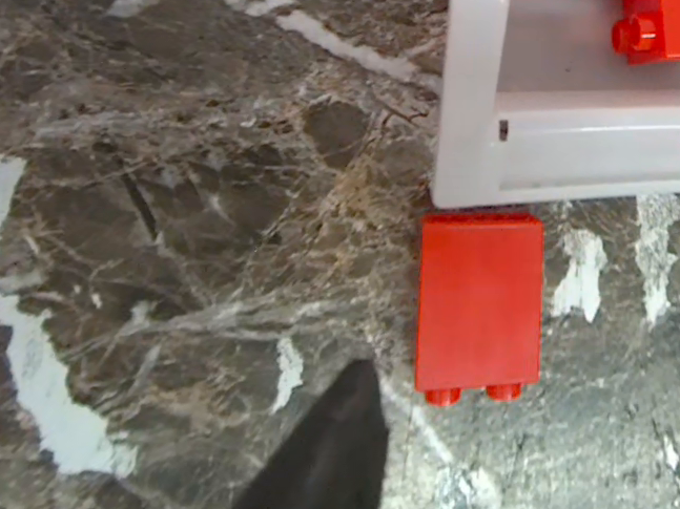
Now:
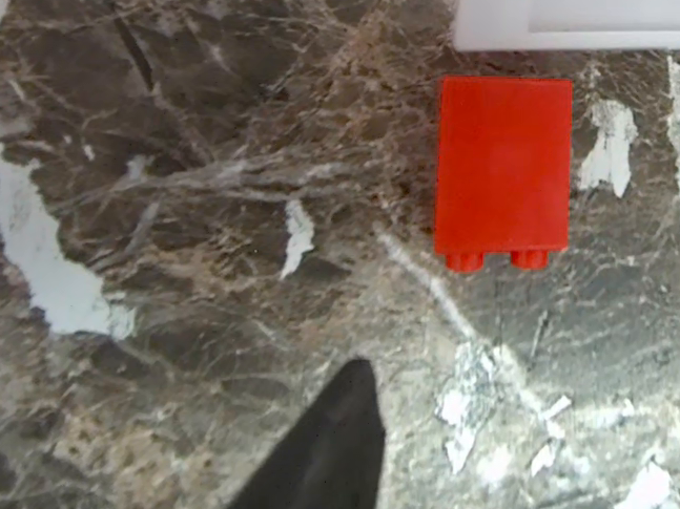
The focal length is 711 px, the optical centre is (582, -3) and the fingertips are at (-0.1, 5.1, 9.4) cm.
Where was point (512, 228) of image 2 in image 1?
[488, 364]
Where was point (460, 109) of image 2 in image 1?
[440, 253]
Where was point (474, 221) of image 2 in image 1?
[452, 358]
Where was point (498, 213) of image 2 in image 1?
[475, 350]
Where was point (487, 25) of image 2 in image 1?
[463, 186]
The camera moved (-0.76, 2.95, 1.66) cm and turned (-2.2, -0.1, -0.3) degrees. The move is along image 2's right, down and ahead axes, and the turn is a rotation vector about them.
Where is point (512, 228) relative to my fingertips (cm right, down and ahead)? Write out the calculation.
Same point in image 1: (488, 364)
Lens distortion: small, but non-square pixels can throw off triangulation
Estimated depth ≈ 16.8 cm
Right of the camera ≈ -1.6 cm
Down from the camera ≈ 5.1 cm
Offset = (right, down, depth) - fingertips = (-1.6, 5.1, 16.8) - (-0.1, 5.1, 9.4) = (-1.5, 0.0, 7.4) cm
Between the fingers? no
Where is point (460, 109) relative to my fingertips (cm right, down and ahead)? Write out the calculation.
Same point in image 1: (440, 253)
Lens distortion: small, but non-square pixels can throw off triangulation
Estimated depth ≈ 16.7 cm
Right of the camera = (x - centre x) * depth / focal length = (460 - 582) * 16.7 / 711 = -2.9 cm
Down from the camera = (y - centre y) * depth / focal length = (109 - (-3)) * 16.7 / 711 = 2.6 cm
Offset = (right, down, depth) - fingertips = (-2.9, 2.6, 16.7) - (-0.1, 5.1, 9.4) = (-2.8, -2.5, 7.3) cm
Between the fingers? no
